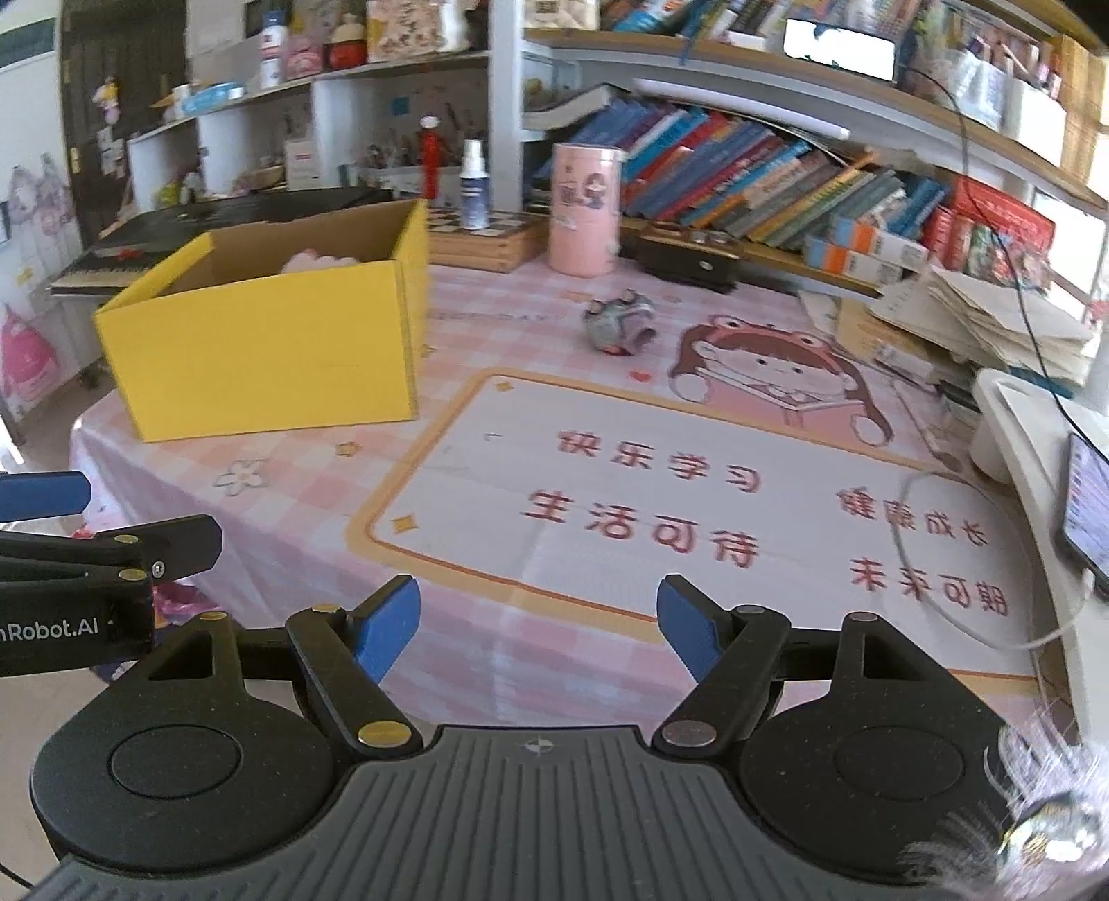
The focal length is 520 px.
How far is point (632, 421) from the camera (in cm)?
36.4
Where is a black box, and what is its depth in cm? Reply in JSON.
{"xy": [689, 256], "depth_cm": 57.7}
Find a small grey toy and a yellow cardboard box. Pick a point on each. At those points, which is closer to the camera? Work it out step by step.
Small grey toy: at (620, 321), depth: about 41.6 cm
Yellow cardboard box: at (271, 361), depth: about 30.8 cm
Depths: 30.8 < 41.6
Closer to the camera: yellow cardboard box
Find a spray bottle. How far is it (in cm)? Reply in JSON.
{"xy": [473, 184], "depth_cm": 56.2}
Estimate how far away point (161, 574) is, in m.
0.116
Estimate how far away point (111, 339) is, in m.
0.270
